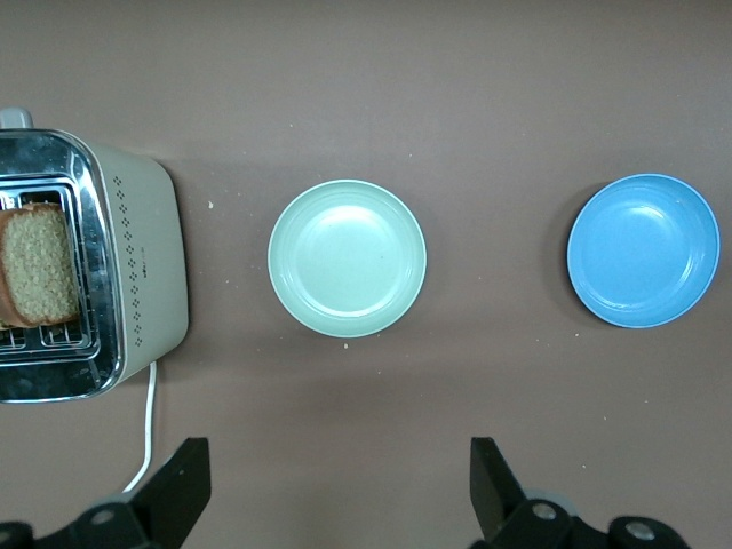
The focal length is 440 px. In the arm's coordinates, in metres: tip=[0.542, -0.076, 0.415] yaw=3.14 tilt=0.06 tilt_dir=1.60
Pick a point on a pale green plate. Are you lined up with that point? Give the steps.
Pale green plate: at (347, 257)
Where the gripper would land: (361, 280)
Offset right in the picture ≈ -0.017 m
Offset up in the picture ≈ 0.029 m
Picture right, in the arm's axes = (cos(yaw), sin(yaw)) = (cos(3.14), sin(3.14)) = (-1.000, 0.002)
Picture up, in the arm's axes = (-sin(yaw), cos(yaw)) = (-0.002, -1.000)
Move = offset right × picture right + offset up × picture up = -0.017 × (-1.000, 0.002) + 0.029 × (-0.002, -1.000) = (0.017, -0.029) m
New position = tip + move = (0.542, -0.076) + (0.017, -0.029) = (0.559, -0.105) m
Length of the move = √(0.017² + (-0.029)²) = 0.034 m
Lined up (within 0.02 m)? 0.034 ≥ 0.02, so no
